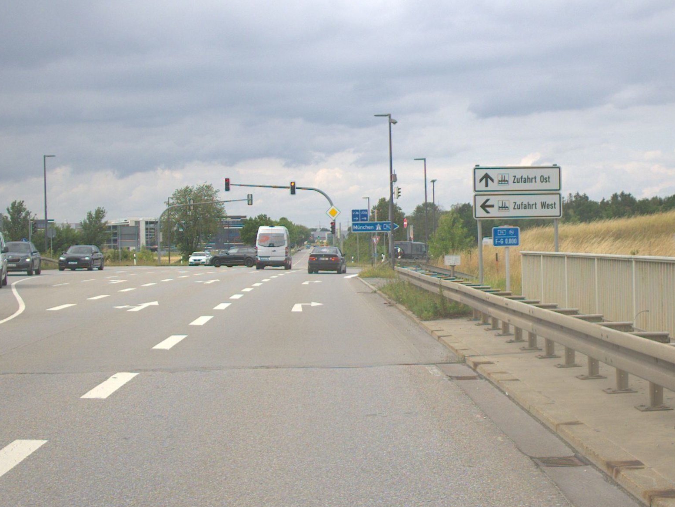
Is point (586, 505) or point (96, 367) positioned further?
point (96, 367)

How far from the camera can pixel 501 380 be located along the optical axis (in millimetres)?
15322

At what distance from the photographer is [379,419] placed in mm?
12817

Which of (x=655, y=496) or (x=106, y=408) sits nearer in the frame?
(x=655, y=496)

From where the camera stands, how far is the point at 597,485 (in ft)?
30.1

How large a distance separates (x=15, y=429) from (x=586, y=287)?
35.1 feet

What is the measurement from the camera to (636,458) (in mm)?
9786

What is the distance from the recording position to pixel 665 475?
9042 mm

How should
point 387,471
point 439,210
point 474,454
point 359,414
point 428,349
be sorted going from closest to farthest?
1. point 387,471
2. point 474,454
3. point 359,414
4. point 428,349
5. point 439,210

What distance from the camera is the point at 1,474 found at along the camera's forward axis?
9.59m

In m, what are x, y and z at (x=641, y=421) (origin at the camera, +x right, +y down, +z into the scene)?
(2.37, 1.30, 11.63)

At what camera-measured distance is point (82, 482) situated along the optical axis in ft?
30.6

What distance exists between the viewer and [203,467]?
390 inches

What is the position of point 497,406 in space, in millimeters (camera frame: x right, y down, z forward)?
(1465, 1387, 13625)

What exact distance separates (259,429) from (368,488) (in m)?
2.92

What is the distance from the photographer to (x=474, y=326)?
25105mm

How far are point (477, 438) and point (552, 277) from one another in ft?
41.5

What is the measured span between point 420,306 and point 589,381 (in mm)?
16280

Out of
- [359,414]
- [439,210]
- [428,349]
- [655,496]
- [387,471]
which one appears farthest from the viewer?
[439,210]

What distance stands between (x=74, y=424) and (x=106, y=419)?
1.21 ft

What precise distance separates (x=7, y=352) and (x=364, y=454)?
10894mm

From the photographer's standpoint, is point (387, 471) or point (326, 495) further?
point (387, 471)

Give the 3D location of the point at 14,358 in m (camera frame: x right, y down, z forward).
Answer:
(-4.15, 1.34, 19.14)
